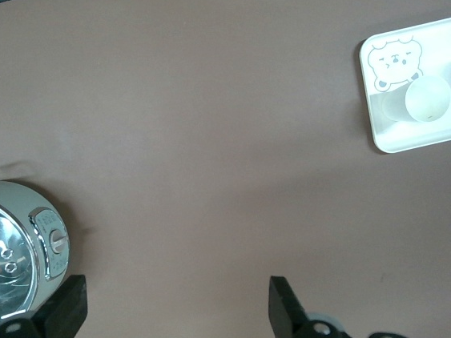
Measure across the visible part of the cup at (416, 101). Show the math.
Actual span: about 6.7 cm
Opposite edges: (416, 80), (416, 121)
Apparent span = 121 - 80 = 41 px
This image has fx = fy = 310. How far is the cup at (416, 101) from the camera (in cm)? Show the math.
Depth = focal length * actual span / apparent span = 310 * 6.7 / 41 = 50.7 cm
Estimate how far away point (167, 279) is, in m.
0.613
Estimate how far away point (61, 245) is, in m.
0.531
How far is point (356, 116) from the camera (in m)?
0.588
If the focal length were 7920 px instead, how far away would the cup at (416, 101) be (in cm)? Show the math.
Depth = focal length * actual span / apparent span = 7920 * 6.7 / 41 = 1294.2 cm
